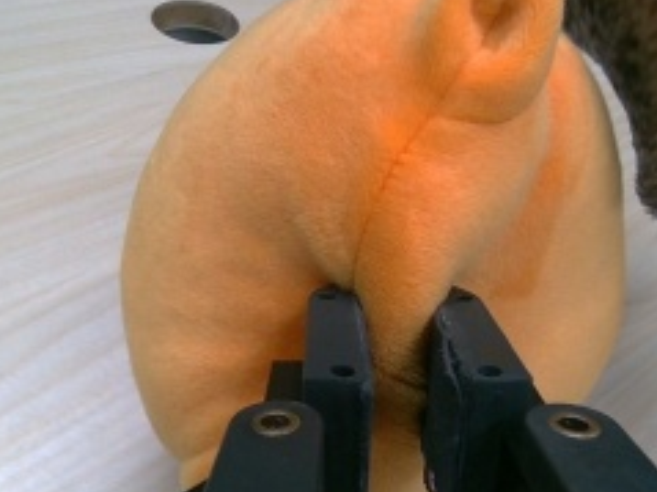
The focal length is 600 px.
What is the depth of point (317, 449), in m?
0.067
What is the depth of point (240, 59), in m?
0.094
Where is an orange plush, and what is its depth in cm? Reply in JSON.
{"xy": [383, 160], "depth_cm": 8.7}
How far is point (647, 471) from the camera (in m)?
0.063
